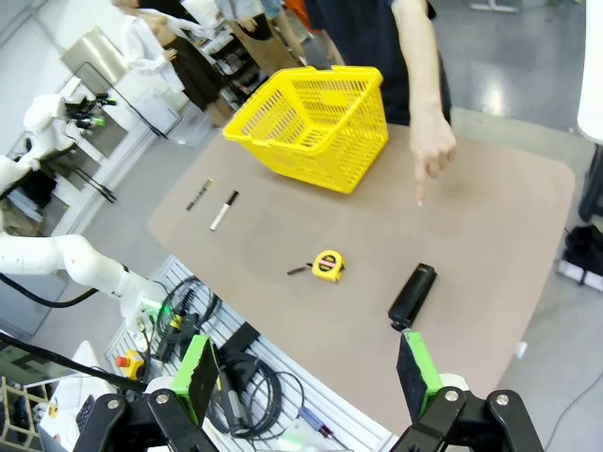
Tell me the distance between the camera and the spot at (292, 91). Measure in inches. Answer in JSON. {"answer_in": 35.0}
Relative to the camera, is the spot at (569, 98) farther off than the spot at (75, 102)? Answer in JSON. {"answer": true}
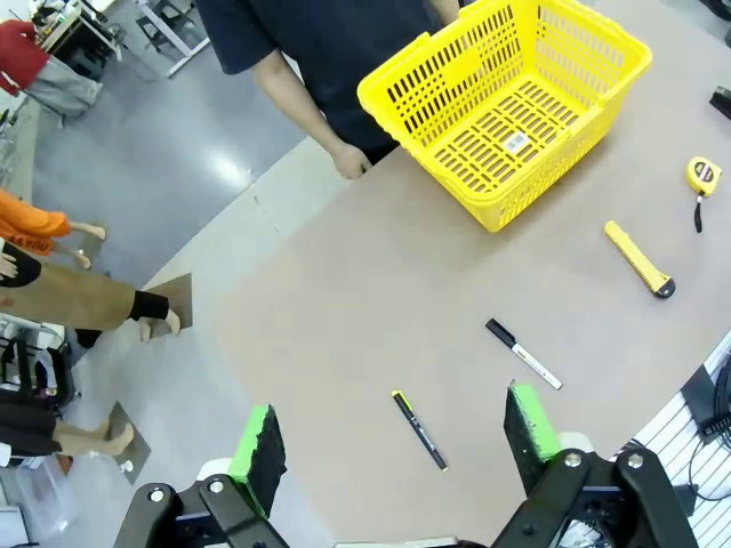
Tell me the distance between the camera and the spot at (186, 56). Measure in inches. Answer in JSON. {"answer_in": 103.4}
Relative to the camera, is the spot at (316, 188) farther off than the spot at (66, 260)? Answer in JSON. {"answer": false}
